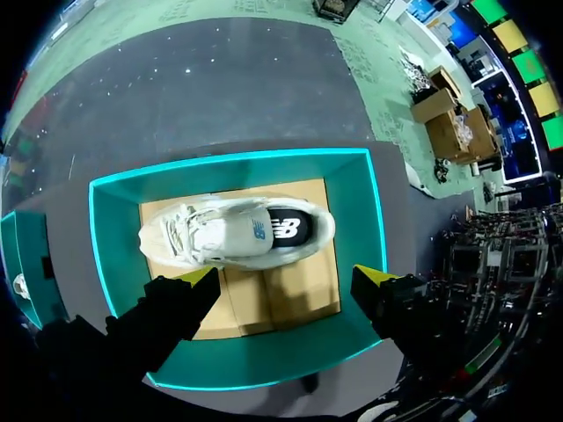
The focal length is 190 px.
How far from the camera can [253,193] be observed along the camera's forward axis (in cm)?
31.6

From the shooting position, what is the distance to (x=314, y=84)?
51.54 inches

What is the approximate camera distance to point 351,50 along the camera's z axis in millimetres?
1524

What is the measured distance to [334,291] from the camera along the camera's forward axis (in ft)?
1.10

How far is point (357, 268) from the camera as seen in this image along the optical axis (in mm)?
107

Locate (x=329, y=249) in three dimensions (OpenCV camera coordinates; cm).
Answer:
(8.4, 9.0, 34.3)

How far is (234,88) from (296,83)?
0.48 meters

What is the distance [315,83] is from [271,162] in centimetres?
147.4

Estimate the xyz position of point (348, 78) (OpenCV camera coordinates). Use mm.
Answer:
(606, -1182, 1427)

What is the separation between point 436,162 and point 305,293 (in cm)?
231.0

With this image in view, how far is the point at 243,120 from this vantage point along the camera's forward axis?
1.13 metres

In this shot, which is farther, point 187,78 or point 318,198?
point 187,78

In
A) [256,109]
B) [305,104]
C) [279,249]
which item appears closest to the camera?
[279,249]

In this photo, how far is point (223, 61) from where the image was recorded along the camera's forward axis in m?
1.13

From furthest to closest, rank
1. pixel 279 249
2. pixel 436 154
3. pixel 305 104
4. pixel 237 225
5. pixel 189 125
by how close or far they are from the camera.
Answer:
1. pixel 436 154
2. pixel 305 104
3. pixel 189 125
4. pixel 279 249
5. pixel 237 225

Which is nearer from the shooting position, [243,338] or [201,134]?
[243,338]

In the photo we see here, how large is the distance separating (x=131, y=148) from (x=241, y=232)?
125.9cm

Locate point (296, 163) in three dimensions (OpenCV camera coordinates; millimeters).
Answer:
(13, -48, 232)

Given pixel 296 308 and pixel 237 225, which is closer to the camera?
pixel 237 225

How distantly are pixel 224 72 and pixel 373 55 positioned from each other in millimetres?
1879

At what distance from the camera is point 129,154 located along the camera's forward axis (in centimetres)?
89.6

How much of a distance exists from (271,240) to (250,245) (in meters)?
0.03

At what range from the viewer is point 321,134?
126.3 centimetres
